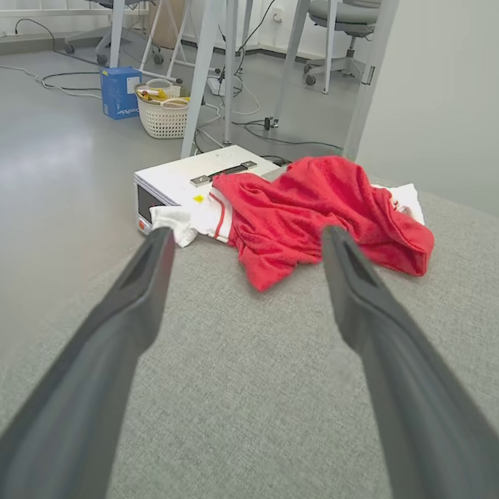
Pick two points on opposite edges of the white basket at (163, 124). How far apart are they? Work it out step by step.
Physical size ≈ 14.2 cm
Endpoints: (163, 101), (163, 138)
Size in pixels = 138 − 101 = 37 px
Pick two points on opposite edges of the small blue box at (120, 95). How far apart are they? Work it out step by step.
Physical size ≈ 20.6 cm
Endpoints: (120, 67), (120, 118)
Size in pixels = 118 − 67 = 51 px
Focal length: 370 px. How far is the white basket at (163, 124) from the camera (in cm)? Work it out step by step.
Depth = focal length × physical size / size in pixels = 370 × 14.2 / 37 = 142.0 cm
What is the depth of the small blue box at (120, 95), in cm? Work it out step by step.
Depth = focal length × physical size / size in pixels = 370 × 20.6 / 51 = 149.5 cm
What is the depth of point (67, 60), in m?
2.49
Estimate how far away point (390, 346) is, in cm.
6.6
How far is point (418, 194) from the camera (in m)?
0.47
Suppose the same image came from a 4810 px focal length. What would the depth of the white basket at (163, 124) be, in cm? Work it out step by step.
Depth = focal length × physical size / size in pixels = 4810 × 14.2 / 37 = 1846.0 cm
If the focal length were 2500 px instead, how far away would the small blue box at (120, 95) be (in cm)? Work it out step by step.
Depth = focal length × physical size / size in pixels = 2500 × 20.6 / 51 = 1009.8 cm
